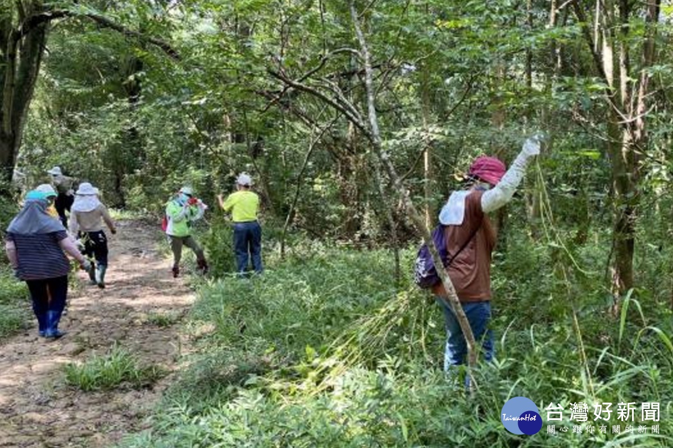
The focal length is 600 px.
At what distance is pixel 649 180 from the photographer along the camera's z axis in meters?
4.46

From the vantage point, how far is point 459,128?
6004 millimetres

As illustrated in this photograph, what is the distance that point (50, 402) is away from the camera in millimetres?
5129

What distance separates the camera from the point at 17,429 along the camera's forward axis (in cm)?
466

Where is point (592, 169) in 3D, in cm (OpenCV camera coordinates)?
(312, -66, 732)

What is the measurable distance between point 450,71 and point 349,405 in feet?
15.8

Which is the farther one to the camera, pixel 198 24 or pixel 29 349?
pixel 198 24

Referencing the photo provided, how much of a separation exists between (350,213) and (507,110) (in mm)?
6104

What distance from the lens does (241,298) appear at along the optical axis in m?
7.41

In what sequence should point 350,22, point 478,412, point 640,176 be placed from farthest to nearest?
point 350,22 → point 640,176 → point 478,412

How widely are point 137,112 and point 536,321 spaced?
13.1 metres

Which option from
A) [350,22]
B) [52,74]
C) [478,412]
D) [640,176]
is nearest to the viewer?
[478,412]

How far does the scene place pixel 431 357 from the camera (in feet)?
15.9

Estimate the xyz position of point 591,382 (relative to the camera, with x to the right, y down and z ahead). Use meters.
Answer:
(1.44, 0.89, 3.38)

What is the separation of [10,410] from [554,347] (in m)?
4.37

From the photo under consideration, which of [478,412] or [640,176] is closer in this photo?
[478,412]

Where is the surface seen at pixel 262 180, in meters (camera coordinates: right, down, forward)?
(-1.46, -0.86, 11.91)

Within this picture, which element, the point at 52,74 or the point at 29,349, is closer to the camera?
the point at 29,349

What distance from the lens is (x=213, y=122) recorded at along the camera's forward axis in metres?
15.9

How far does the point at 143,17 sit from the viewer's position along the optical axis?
7840mm

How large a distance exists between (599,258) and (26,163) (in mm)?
21601

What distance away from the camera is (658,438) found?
3.15 meters

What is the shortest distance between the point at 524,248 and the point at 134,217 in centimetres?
1597
